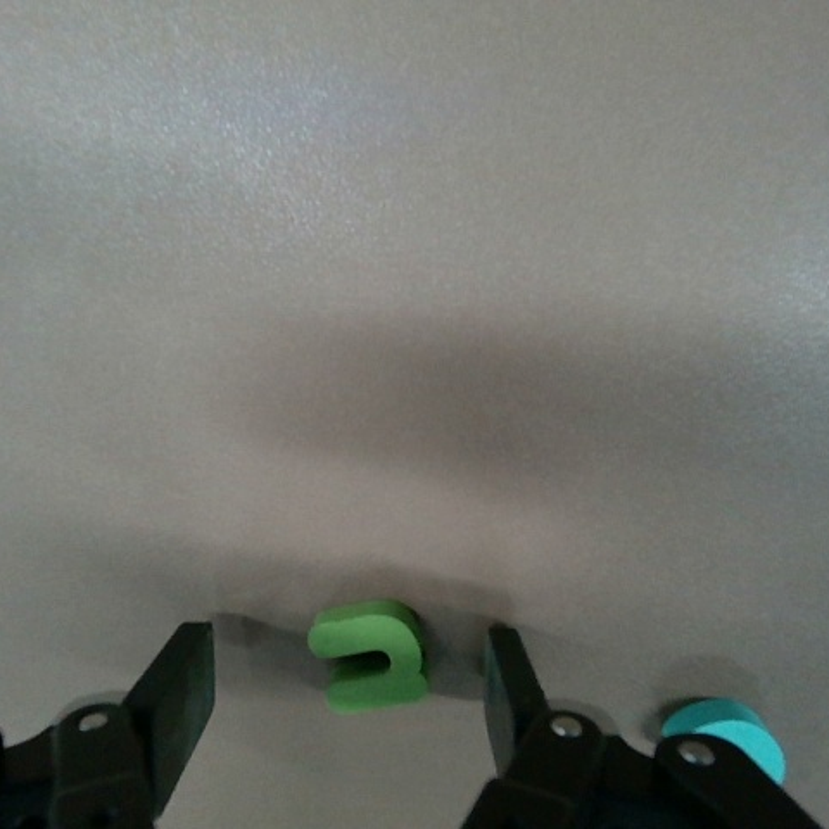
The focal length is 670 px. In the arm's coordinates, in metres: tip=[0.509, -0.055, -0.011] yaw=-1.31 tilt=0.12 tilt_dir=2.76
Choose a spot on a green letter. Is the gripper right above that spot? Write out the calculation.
Green letter: pixel (372, 657)
Spot straight below the gripper: (348, 675)
Gap right in the picture ≈ 0.007 m
Gap up in the picture ≈ 0.008 m
Picture right, in the arm's axes = (cos(yaw), sin(yaw)) = (cos(-1.31), sin(-1.31)) = (0.258, -0.966)
Picture up, in the arm's axes = (-sin(yaw), cos(yaw)) = (0.966, 0.258)
Move = gap right × picture right + gap up × picture up = 0.007 × (0.258, -0.966) + 0.008 × (0.966, 0.258) = (0.010, -0.005) m
Target = tip + move = (0.509, -0.055) + (0.010, -0.005) = (0.519, -0.060) m
Length of the move = √(0.010² + (-0.005)²) = 0.011 m
Lined up (within 0.02 m)? 0.011 < 0.02, so yes
